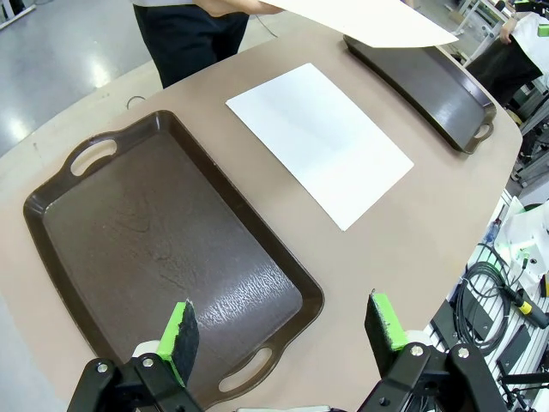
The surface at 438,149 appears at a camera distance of 57.5 centimeters.
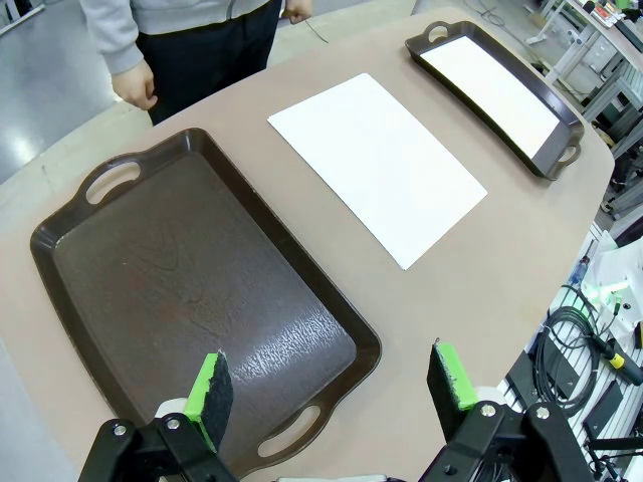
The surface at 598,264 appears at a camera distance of 68.5 centimeters.
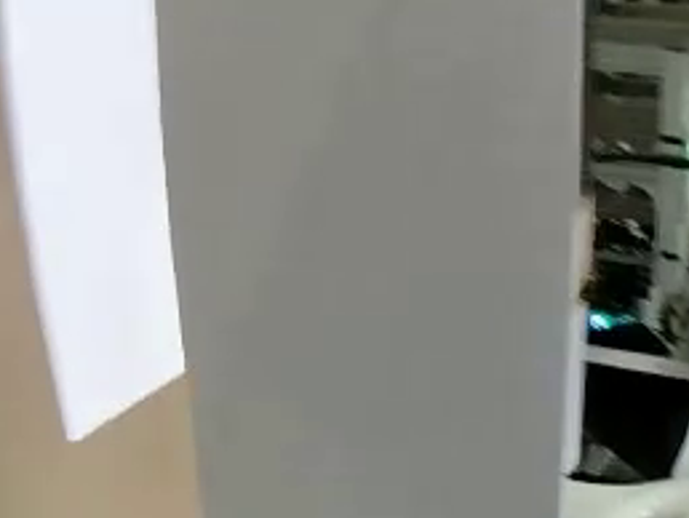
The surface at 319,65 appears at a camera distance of 16.5 centimeters.
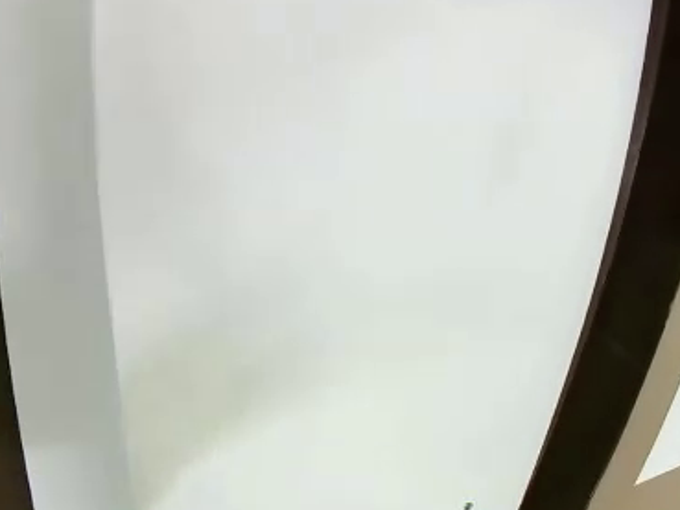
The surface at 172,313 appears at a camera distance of 18.5 centimeters.
